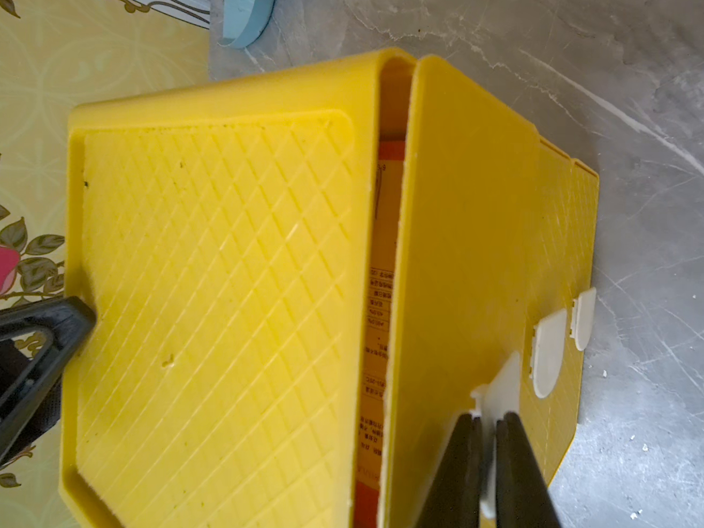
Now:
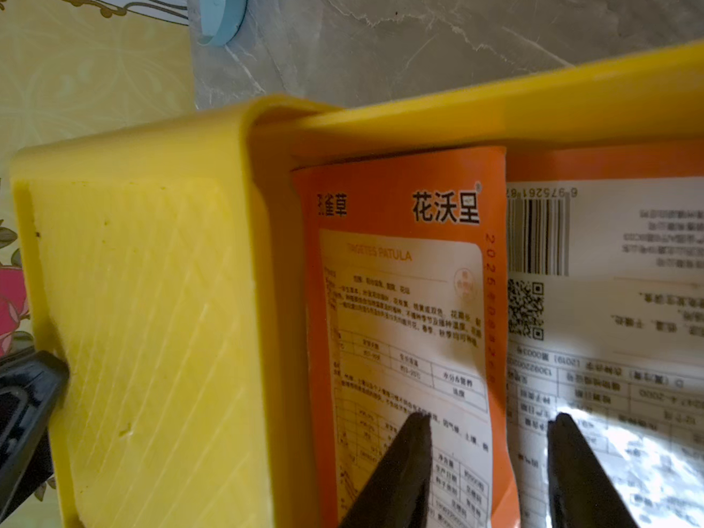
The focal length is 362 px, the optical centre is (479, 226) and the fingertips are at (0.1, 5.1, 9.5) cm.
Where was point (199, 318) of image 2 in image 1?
[285, 237]
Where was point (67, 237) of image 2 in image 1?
[125, 183]
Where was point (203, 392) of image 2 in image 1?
[275, 307]
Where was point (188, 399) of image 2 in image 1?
[254, 313]
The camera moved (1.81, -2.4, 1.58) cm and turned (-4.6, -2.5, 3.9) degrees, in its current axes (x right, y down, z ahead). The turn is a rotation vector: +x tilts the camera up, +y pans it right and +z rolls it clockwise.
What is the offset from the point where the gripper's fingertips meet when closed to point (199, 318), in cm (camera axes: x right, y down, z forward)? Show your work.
Match in image 1: (285, 237)
Lens distortion: small
Corrected for the turn = (285, 237) rotated by (4.6, 2.5, -3.9) degrees = (305, 220)
Parallax in x = 305 - 199 = 106 px
Pixels from centre = 305 - 479 = -174 px
Depth = (focal length * move right - pixels from centre * move ahead) / parallax = (362 * 1.81 - (-174) * 1.58) / 106 = (655.22 - (-274.92)) / 106 = 930.14 / 106 = 8.8 cm
Right of the camera = (x - centre x) * depth / focal length = (199 - 479) * 8.8 / 362 = -6.8 cm
Down from the camera = (y - centre y) * depth / focal length = (318 - 226) * 8.8 / 362 = 2.2 cm
From the fingertips = (right, down, depth) - fingertips = (-6.8, 2.2, 8.8) - (0.1, 5.1, 9.5) = (-6.9, -2.9, -0.7) cm
Would the fingertips close on that exact spot? no
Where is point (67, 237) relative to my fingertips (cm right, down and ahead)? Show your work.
Match in image 1: (125, 183)
Lens distortion: small
Corrected for the turn = (125, 183) rotated by (4.6, 2.5, -3.9) degrees = (148, 179)
Parallax in x = 148 - 67 = 81 px
Pixels from centre = 148 - 479 = -331 px
Depth = (focal length * move right - pixels from centre * move ahead) / parallax = (362 * 1.81 - (-331) * 1.58) / 81 = (655.22 - (-522.98)) / 81 = 1178.2 / 81 = 14.5 cm
Right of the camera = (x - centre x) * depth / focal length = (67 - 479) * 14.5 / 362 = -16.5 cm
Down from the camera = (y - centre y) * depth / focal length = (237 - 226) * 14.5 / 362 = 0.4 cm
From the fingertips = (right, down, depth) - fingertips = (-16.5, 0.4, 14.5) - (0.1, 5.1, 9.5) = (-16.6, -4.7, 5.0) cm
Would the fingertips close on that exact spot? no
